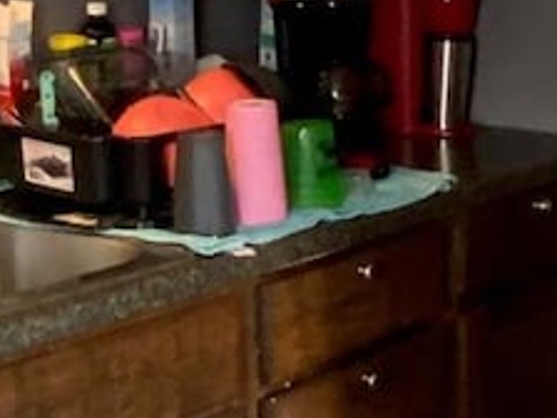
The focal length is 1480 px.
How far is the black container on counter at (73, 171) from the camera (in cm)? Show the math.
Edge pixels: (15, 179), (117, 180)
Real size ≈ 14.6 cm
Size in the image = √((117 − 15)² + (180 − 179)²) = 102 px
Depth = focal length × real size ÷ size in the image = 1480 × 14.6 ÷ 102 = 211.8 cm
